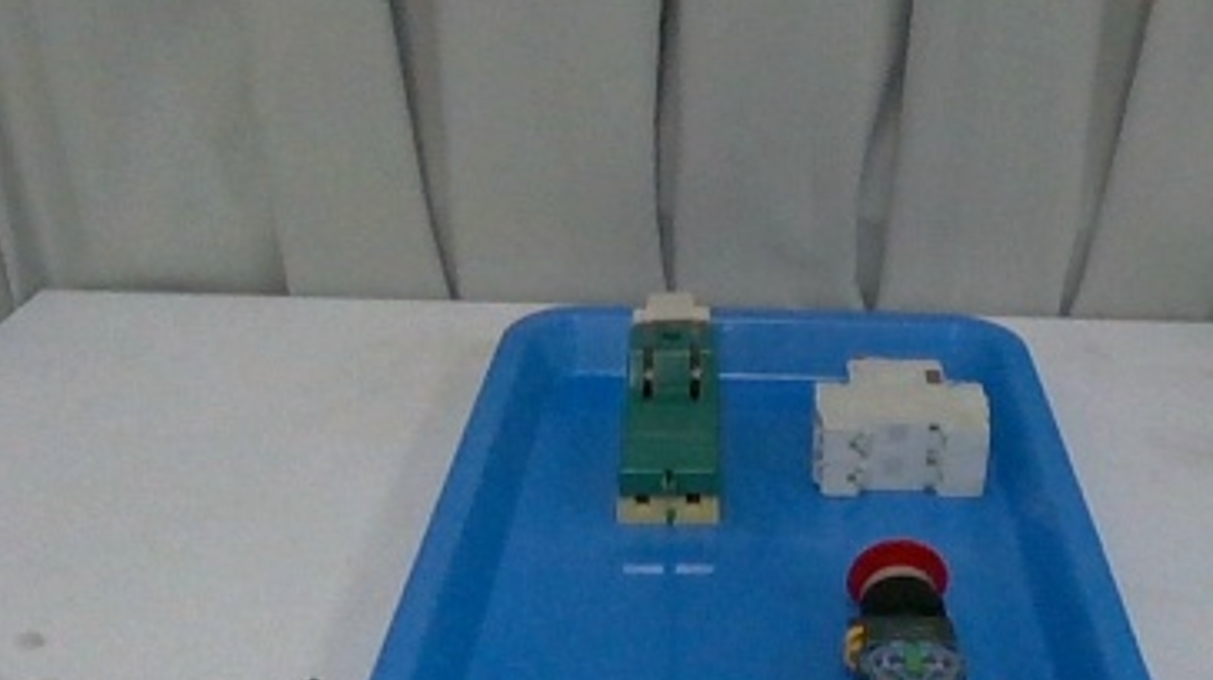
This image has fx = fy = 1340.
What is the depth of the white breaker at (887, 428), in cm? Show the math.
Physical size ≈ 7.6 cm
Opposite edges: (814, 428), (988, 428)
Size in the image = 988 − 814 = 174 px
Distance from the camera = focal length × physical size / size in the image = 1340 × 7.6 / 174 = 58.5 cm
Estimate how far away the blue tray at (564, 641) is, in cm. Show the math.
Physical size ≈ 25.9 cm
Opposite edges: (423, 543), (1100, 554)
Size in the image = √((1100 − 423)² + (554 − 543)²) = 677 px
Distance from the camera = focal length × physical size / size in the image = 1340 × 25.9 / 677 = 51.3 cm
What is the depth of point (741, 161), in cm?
69.6
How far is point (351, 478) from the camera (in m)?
0.613
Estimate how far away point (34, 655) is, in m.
0.503
